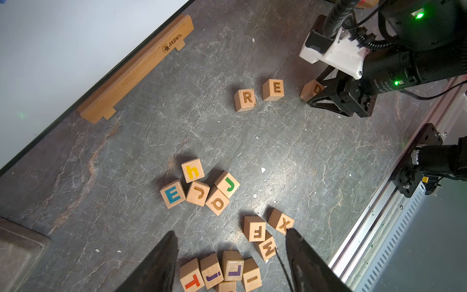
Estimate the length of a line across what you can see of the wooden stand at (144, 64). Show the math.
Actual size ≈ 18.9 cm
Opposite edges: (86, 119), (191, 21)
Size in the image = √((191 − 86)² + (119 − 21)²) = 144 px
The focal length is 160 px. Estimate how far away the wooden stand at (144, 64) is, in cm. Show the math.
Distance = focal length × actual size ÷ size in the image = 160 × 18.9 ÷ 144 = 21.0 cm
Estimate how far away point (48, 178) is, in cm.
23.2
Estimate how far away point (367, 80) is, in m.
0.237
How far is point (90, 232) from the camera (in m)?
0.242
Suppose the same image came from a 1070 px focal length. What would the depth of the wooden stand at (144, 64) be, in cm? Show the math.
Distance = focal length × actual size ÷ size in the image = 1070 × 18.9 ÷ 144 = 140.4 cm
